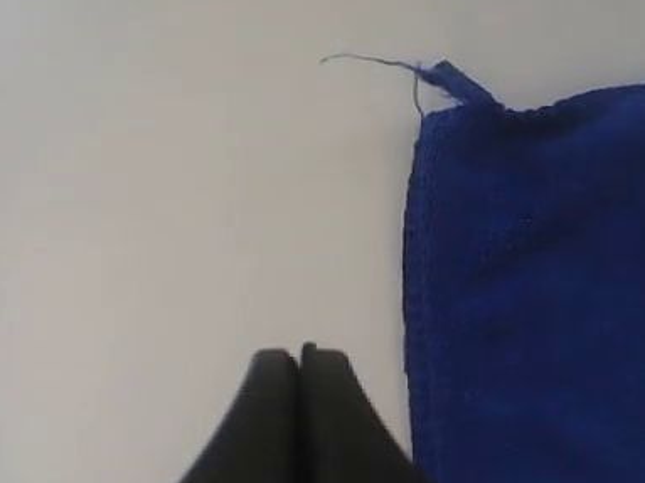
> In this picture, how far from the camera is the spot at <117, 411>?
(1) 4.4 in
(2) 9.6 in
2
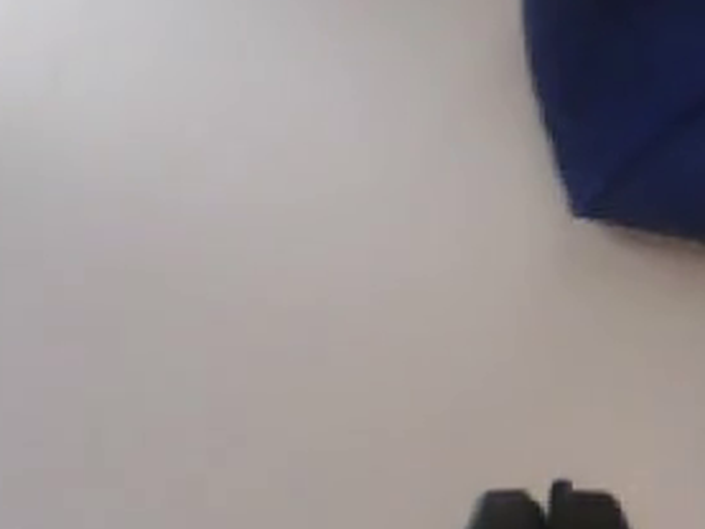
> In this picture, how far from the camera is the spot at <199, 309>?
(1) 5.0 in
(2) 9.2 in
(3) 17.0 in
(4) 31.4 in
3
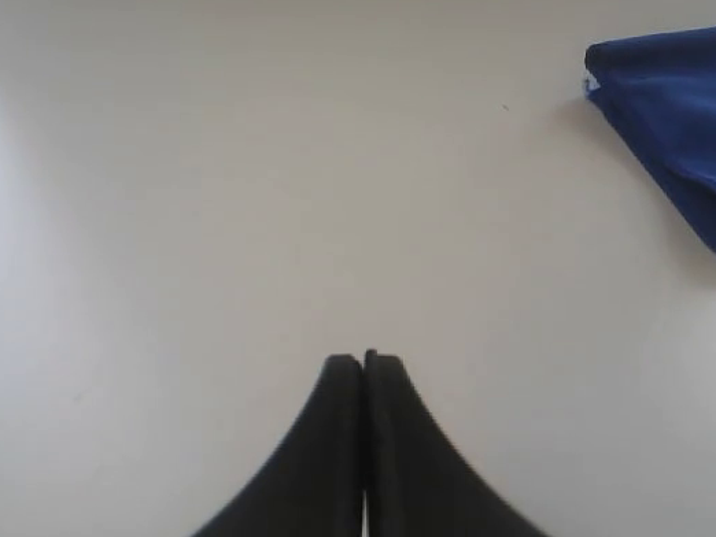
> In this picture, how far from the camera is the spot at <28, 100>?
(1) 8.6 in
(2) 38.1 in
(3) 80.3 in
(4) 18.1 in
4
